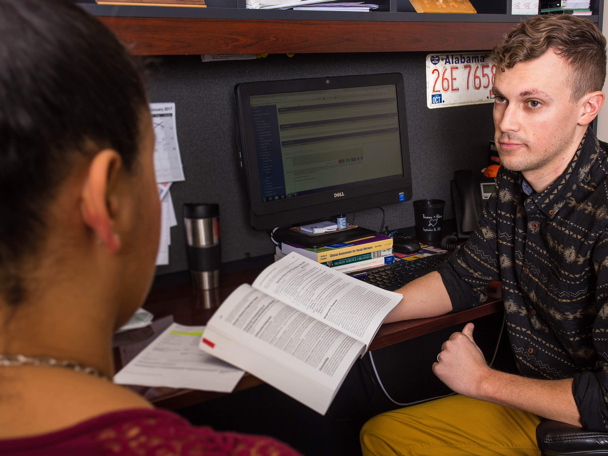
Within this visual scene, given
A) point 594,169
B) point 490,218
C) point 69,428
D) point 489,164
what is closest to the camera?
point 69,428

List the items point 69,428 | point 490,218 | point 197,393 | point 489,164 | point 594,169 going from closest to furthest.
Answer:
point 69,428 < point 197,393 < point 594,169 < point 490,218 < point 489,164

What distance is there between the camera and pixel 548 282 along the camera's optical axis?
3.66ft

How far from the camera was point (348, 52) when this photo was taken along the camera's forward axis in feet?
4.85

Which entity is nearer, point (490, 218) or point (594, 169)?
point (594, 169)

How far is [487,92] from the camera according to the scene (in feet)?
5.84

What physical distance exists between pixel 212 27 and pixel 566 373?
1000mm

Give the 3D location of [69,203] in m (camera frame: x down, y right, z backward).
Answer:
(-0.02, -0.16, -0.40)

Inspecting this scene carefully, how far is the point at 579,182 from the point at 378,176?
0.60 m

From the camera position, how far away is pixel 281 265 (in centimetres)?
115

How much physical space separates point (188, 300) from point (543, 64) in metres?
0.88

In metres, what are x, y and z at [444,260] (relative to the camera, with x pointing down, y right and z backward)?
(0.08, 0.35, -1.39)

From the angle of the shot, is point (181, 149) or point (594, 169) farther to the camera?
point (181, 149)

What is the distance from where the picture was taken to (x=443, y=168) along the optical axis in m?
1.77

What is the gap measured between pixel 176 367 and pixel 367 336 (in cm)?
32

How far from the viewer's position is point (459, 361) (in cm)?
106

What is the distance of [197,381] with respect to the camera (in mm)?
883

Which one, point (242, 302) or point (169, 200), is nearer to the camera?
point (242, 302)

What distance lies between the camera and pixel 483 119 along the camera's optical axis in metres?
1.80

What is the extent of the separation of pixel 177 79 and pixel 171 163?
20cm

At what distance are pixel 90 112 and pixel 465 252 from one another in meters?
1.05

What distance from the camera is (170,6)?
1.09 metres

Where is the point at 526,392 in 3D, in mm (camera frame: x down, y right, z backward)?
(293, 395, -986)
